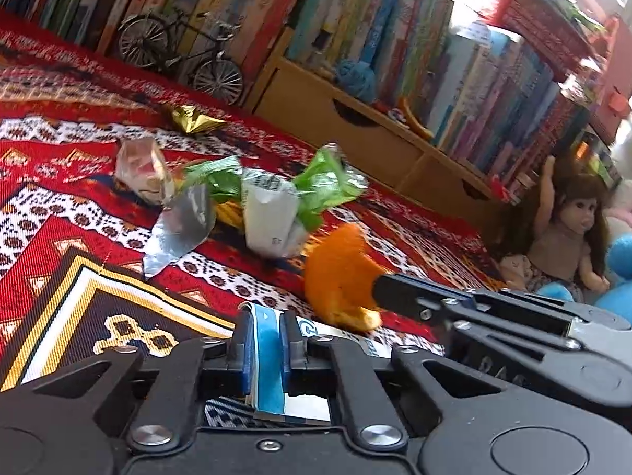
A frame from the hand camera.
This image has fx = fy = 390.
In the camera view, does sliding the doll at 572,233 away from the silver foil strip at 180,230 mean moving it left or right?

Right.

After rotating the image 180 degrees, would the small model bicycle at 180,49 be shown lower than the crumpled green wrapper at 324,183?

Yes.

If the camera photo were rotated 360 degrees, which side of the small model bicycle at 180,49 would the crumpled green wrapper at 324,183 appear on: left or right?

Right.

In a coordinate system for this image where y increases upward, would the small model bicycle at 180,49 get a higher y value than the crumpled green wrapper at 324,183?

Yes.

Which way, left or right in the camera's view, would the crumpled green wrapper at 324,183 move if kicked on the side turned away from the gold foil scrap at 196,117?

Left.

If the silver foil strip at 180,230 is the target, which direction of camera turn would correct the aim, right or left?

Left.

